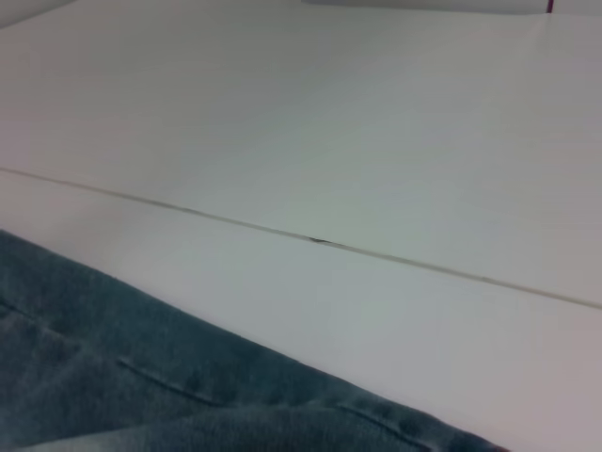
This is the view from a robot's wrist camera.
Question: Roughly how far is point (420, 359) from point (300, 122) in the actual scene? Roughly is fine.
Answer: 0.33 m

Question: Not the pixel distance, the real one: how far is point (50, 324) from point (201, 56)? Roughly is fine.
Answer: 0.51 m

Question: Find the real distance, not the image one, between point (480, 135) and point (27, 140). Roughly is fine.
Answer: 0.45 m

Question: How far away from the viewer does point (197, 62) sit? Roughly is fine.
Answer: 0.75 m

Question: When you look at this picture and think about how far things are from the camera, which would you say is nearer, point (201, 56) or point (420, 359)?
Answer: point (420, 359)

